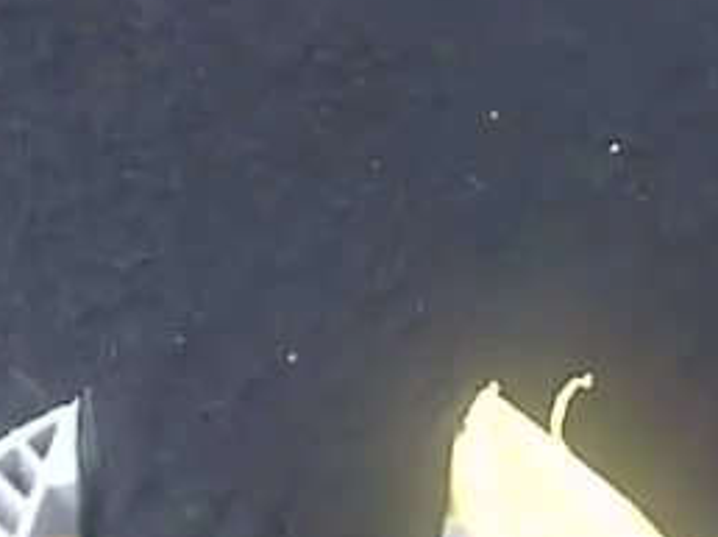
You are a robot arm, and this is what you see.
Tell me the distance from the camera to the spot at (288, 87). No need to be exact. Use a full sentence. The picture puts the spot at (288, 87) at a depth of 24 cm.
the depth at the spot at (137, 15)? No need to be exact. Use a full sentence. The distance between the lens and the spot at (137, 15) is 25 cm.
Between the spot at (368, 101) and the spot at (649, 432), which is at greater depth? Use a full sentence. Looking at the spot at (368, 101) and the spot at (649, 432), the one further back is the spot at (368, 101).
From this vantage point, how far off is the spot at (65, 251)? No need to be exact. Use a full sentence. In this image, the depth of the spot at (65, 251) is roughly 21 cm.
